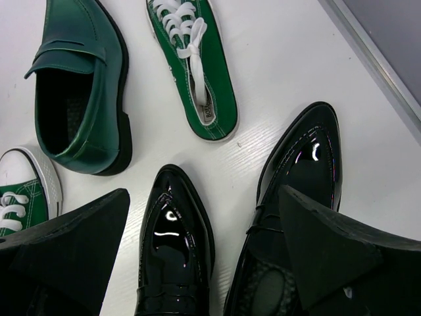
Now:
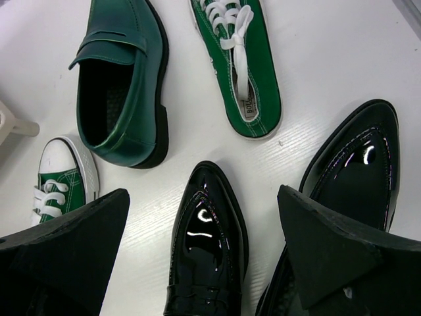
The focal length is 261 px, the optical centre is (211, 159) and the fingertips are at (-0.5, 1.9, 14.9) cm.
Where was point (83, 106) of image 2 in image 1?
[41, 116]
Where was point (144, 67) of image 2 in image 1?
[104, 76]
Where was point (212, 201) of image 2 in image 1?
[176, 202]
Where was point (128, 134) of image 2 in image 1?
[90, 142]
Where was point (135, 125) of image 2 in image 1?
[97, 132]
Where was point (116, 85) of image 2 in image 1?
[76, 94]
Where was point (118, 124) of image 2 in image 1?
[80, 132]
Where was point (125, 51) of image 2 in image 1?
[84, 60]
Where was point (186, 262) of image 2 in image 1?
[154, 262]
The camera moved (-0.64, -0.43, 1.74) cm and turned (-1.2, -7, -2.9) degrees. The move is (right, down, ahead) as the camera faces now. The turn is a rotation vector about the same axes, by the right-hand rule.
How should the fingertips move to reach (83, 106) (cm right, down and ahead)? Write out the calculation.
Match in image 1: (41, 116)
Lens distortion: small
With the camera's turn undone = (41, 116) rotated by (1.2, 7, 2.9) degrees = (85, 106)
Shift in x = 85 - 83 = 2 px, too small to triangulate
Depth ≈ 30.5 cm
Right of the camera ≈ -15.2 cm
Down from the camera ≈ -6.2 cm
Offset = (right, down, depth) - fingertips = (-15.2, -6.2, 30.5) - (-0.5, 1.9, 14.9) = (-14.7, -8.1, 15.6) cm
Between the fingers? no
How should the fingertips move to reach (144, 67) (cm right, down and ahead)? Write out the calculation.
Match in image 1: (104, 76)
Lens distortion: small
With the camera's turn undone = (104, 76) rotated by (1.2, 7, 2.9) degrees = (143, 69)
Shift in y = 69 - 67 = 2 px, too small to triangulate
Depth ≈ 31.7 cm
Right of the camera = (x - centre x) × depth / focal length = (144 - 211) × 31.7 / 261 = -8.1 cm
Down from the camera = (y - centre y) × depth / focal length = (67 - 159) × 31.7 / 261 = -11.2 cm
Offset = (right, down, depth) - fingertips = (-8.1, -11.2, 31.7) - (-0.5, 1.9, 14.9) = (-7.6, -13.1, 16.8) cm
Between the fingers? no
